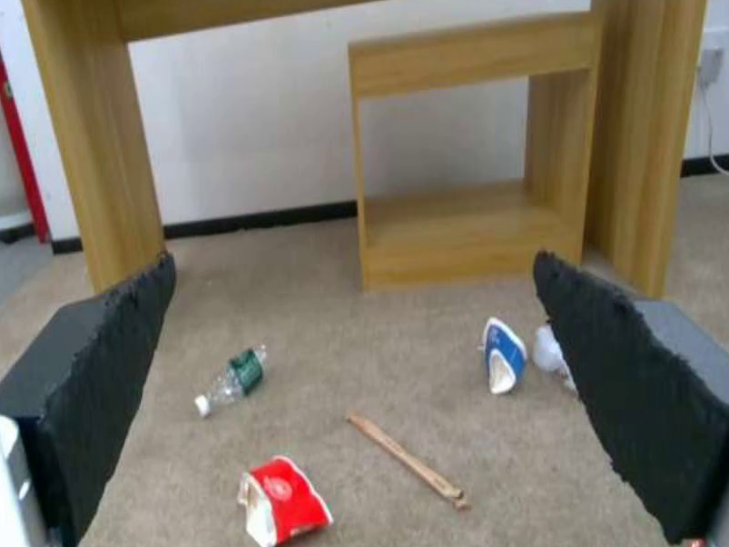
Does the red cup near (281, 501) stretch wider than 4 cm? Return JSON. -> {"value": true}
